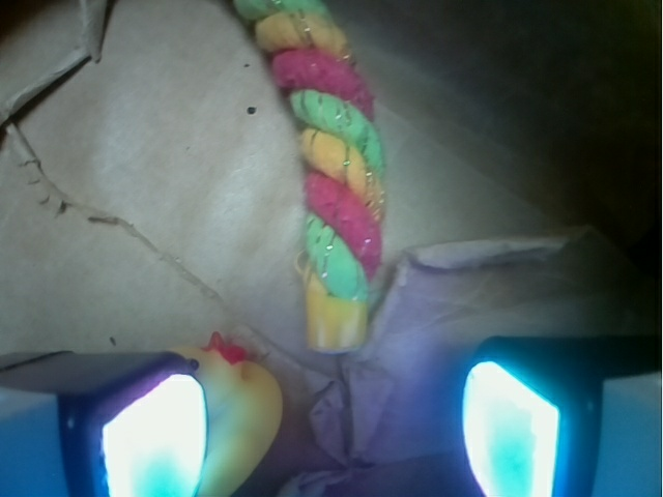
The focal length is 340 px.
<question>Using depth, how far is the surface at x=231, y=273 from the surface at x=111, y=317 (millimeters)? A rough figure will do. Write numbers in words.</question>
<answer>thirty-one millimetres</answer>
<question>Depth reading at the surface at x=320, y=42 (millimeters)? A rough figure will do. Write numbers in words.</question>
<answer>seventy-seven millimetres</answer>
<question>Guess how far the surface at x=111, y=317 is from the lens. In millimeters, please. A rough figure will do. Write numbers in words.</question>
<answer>eighty-two millimetres</answer>
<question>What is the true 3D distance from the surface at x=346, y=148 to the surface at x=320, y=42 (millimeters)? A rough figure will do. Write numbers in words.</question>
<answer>twenty-seven millimetres</answer>
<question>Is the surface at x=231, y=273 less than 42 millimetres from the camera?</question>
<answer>no</answer>
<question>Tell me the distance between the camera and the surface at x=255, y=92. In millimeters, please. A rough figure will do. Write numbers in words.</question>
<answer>eighty-nine millimetres</answer>
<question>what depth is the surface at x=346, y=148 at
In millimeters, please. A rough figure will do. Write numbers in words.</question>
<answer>seventy-three millimetres</answer>
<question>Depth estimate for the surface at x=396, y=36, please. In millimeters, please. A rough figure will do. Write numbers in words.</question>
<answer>eighty-three millimetres</answer>
